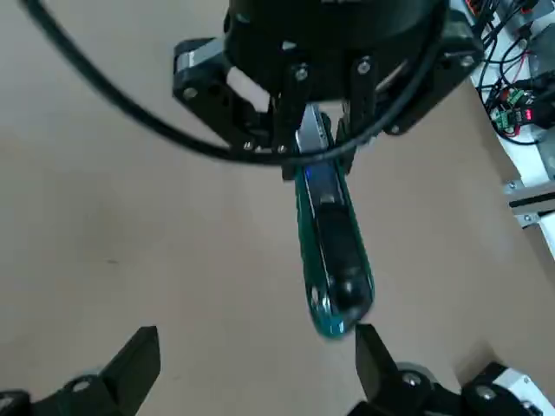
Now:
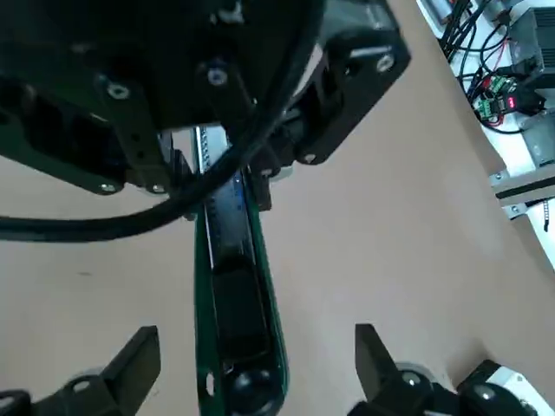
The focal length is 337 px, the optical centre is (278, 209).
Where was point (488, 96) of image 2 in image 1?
[506, 107]
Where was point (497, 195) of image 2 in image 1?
[510, 203]
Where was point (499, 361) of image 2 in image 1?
[506, 364]
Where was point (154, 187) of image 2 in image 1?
moved
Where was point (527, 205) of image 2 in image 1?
[540, 215]
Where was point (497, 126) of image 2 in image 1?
[513, 137]
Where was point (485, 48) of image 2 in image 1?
[504, 60]
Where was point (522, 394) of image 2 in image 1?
[527, 395]
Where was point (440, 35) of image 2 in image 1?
hidden
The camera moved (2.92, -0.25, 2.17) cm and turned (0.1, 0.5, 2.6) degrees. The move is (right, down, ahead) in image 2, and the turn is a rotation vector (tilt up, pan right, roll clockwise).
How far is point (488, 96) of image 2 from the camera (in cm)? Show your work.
Match in image 1: (506, 107)
Lens distortion: small
Corrected for the turn = (506, 107) rotated by (-0.1, -0.5, -2.6) degrees = (497, 98)
Disparity in x = 497 − 488 = 9 px, too small to triangulate
Depth by eye ≈ 57.7 cm
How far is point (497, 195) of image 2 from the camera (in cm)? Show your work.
Match in image 1: (510, 203)
Lens distortion: small
Corrected for the turn = (510, 203) rotated by (-0.1, -0.5, -2.6) degrees = (505, 193)
Disparity in x = 505 − 497 = 8 px, too small to triangulate
Depth by eye ≈ 54.7 cm
